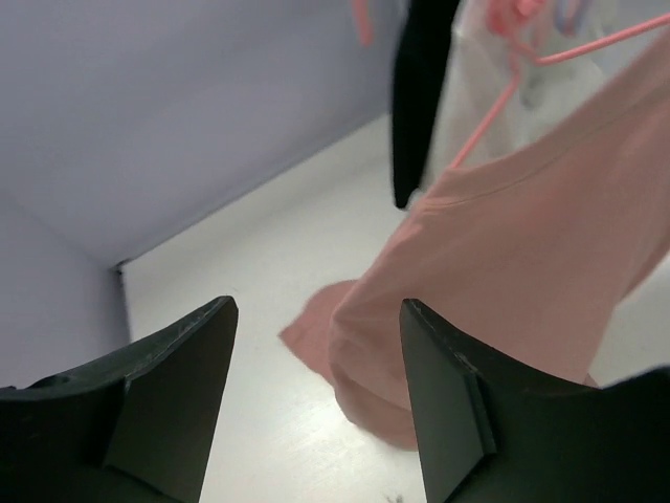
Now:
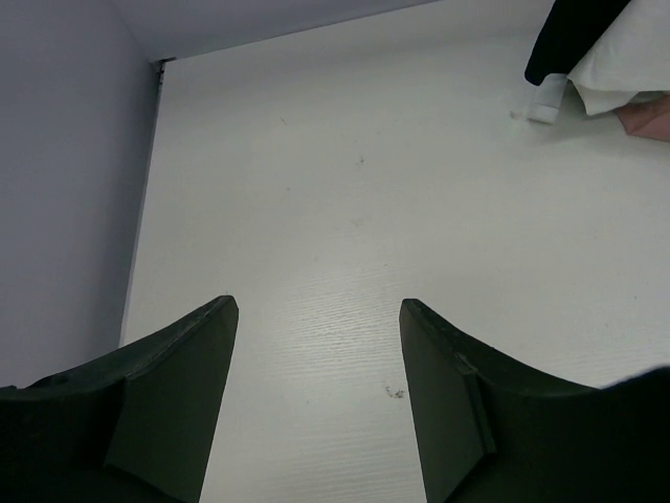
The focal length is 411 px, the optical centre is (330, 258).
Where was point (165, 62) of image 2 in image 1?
[122, 265]
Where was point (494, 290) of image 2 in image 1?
hidden
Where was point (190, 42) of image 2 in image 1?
[137, 241]
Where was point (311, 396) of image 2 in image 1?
out of view
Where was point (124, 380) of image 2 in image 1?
on the gripper
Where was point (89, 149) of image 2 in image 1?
hidden
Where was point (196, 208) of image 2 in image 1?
hidden
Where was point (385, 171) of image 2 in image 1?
[327, 306]
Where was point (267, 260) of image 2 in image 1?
[257, 417]
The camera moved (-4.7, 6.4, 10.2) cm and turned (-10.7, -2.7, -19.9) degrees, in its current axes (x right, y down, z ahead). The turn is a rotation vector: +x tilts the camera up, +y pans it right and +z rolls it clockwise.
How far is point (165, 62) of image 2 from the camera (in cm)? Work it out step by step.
Same point in image 1: (122, 265)
Lens distortion: small
Corrected for the turn = (122, 265) rotated by (10.7, 2.7, 19.9) degrees = (163, 121)
Parallax in y = 121 - 62 = 59 px
Pixels from centre = 121 - 258 = -137 px
Depth = (focal length × move down - pixels from centre × move ahead) / parallax = (411 × 6.4 - (-137) × 10.2) / 59 = (2630.4 - (-1397.4)) / 59 = 4027.8 / 59 = 68.3 cm
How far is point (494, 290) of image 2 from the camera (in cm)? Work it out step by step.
Same point in image 1: hidden, so can't triangulate
Depth by eye ≈ 39.4 cm
